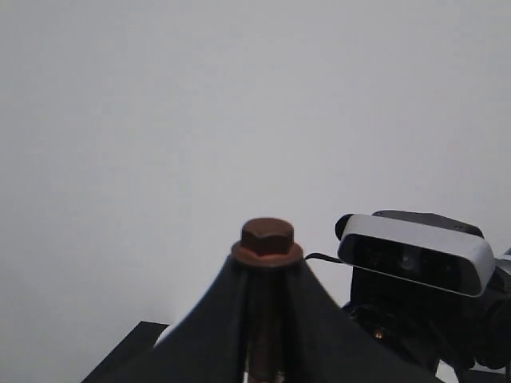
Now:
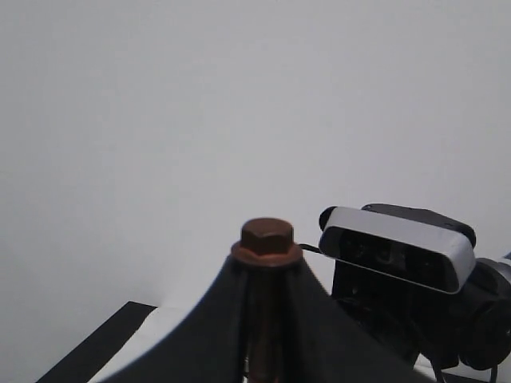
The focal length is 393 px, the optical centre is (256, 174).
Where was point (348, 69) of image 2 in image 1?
[336, 79]
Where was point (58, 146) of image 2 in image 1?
[62, 174]
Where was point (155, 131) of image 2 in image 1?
[154, 152]
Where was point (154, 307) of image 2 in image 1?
[166, 325]
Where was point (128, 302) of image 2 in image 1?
[140, 322]
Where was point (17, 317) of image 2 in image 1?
[32, 345]
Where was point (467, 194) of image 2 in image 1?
[463, 190]
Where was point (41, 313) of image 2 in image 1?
[56, 339]
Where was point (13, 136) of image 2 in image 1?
[17, 168]
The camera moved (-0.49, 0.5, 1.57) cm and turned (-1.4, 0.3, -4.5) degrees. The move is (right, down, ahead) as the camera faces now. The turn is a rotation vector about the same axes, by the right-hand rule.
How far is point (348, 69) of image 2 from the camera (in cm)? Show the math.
Match in image 1: (336, 79)
Lens distortion: small
Without the rotation = (336, 79) rotated by (1.4, -0.3, 4.5) degrees = (342, 75)
Shift in x = 342 - 348 = -6 px, too small to triangulate
Depth by eye: about 58.3 cm
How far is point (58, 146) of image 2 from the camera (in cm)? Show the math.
Match in image 1: (62, 174)
Lens distortion: small
Without the rotation = (62, 174) rotated by (1.4, -0.3, 4.5) degrees = (60, 149)
Shift in y = 149 - 146 = 3 px, too small to triangulate
Depth by eye: about 74.5 cm
